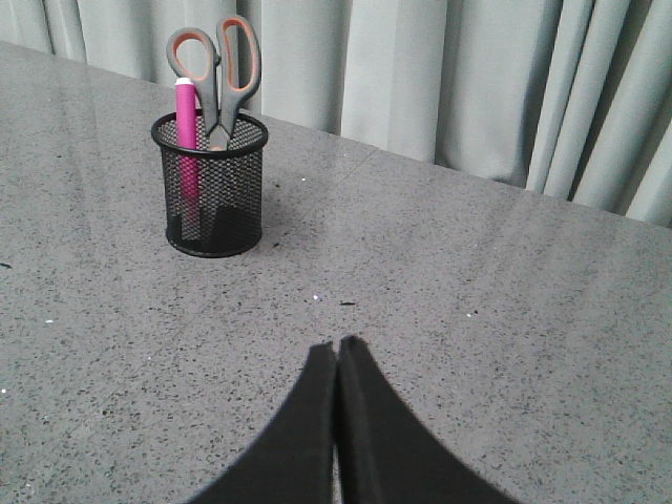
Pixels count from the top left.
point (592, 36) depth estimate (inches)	21
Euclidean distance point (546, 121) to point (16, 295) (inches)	21
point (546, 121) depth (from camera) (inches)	23
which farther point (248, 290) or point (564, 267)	point (564, 267)
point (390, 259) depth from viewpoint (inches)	18
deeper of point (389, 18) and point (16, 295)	point (389, 18)
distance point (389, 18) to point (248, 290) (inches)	14
